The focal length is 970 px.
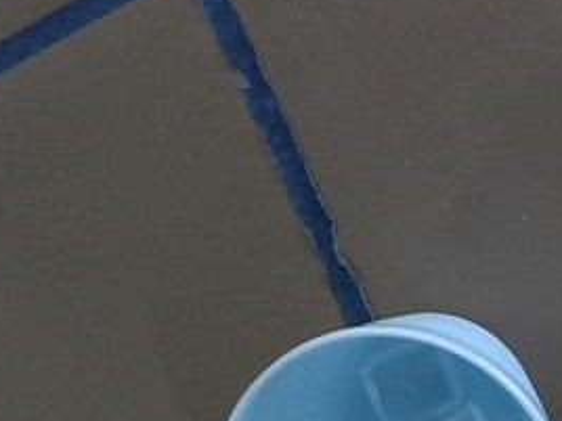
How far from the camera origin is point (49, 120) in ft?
1.036

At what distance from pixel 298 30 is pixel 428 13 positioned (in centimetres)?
4.0

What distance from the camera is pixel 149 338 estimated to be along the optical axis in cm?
31.1

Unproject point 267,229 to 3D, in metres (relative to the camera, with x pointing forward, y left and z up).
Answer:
(0.297, 0.004, -0.006)

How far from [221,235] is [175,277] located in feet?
0.066

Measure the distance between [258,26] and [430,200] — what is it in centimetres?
7.4

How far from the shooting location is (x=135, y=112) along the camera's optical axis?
1.008 feet

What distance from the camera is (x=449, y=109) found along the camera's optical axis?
0.915 feet

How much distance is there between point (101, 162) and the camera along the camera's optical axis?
31.1 cm

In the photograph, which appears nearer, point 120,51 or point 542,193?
point 542,193

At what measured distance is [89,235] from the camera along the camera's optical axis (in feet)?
1.032

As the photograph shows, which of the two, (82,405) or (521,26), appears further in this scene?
(82,405)

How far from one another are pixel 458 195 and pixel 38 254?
0.446 feet

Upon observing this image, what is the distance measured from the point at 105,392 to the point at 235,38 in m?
0.118

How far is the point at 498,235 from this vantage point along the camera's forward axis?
10.92 inches

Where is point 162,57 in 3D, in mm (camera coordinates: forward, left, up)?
(303, 37, 48)

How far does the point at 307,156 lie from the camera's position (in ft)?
0.958

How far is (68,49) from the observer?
1.025 feet

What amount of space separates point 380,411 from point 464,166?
0.240ft

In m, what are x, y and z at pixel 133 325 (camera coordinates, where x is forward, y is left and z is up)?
(0.312, 0.046, -0.035)
